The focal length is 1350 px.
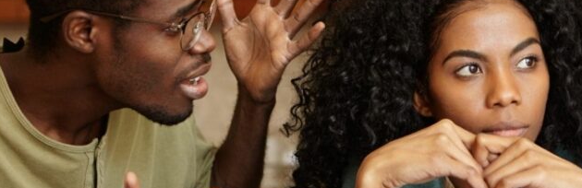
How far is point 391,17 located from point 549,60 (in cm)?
21

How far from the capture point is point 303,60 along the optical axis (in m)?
3.71

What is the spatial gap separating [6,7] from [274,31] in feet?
7.12

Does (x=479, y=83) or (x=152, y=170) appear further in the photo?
(x=152, y=170)

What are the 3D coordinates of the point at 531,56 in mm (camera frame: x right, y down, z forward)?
(288, -45, 1607)

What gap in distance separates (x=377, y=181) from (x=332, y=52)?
0.28 m

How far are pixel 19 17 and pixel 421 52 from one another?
243 centimetres

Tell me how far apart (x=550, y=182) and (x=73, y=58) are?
0.67 m

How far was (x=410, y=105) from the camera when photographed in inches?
67.4

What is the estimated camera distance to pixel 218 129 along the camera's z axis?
4.15 metres

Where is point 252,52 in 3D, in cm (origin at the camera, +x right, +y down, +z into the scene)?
(-5, -6, 194)

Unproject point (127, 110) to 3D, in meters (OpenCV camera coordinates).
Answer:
(-0.24, 0.02, 2.00)

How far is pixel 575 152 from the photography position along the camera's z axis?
5.67ft

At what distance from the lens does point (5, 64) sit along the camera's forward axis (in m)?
1.84

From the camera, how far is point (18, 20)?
397cm

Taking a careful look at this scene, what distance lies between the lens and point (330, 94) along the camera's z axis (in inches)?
69.6

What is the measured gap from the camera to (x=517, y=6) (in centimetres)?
165

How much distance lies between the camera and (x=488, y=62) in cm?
159

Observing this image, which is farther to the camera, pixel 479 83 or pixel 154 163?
pixel 154 163

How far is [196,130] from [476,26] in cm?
63

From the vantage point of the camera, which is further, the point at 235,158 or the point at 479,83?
the point at 235,158
